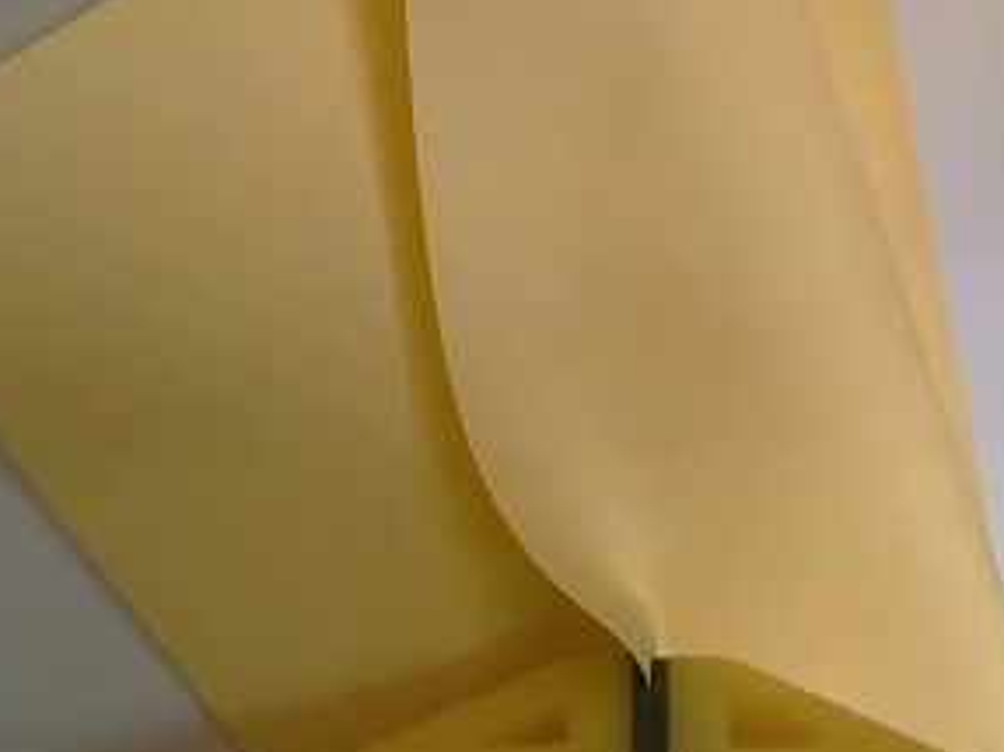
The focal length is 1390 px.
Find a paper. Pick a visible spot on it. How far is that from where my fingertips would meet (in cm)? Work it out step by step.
Where the fingertips would meet: at (651, 728), depth: about 9.4 cm
Paper: at (711, 428), depth: about 9.3 cm
Forward = object depth - fingertip depth = 9.3 - 9.4 = -0.1 cm
Right of the fingertips: about 0.4 cm
Down from the fingertips: about -2.1 cm
Distance = sqrt(forward^2 + right^2 + down^2) = sqrt((-0.1)^2 + 0.4^2 + (-2.1)^2) = 2.1 cm
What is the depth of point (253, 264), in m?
0.084
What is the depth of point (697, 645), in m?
0.093
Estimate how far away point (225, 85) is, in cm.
8.3
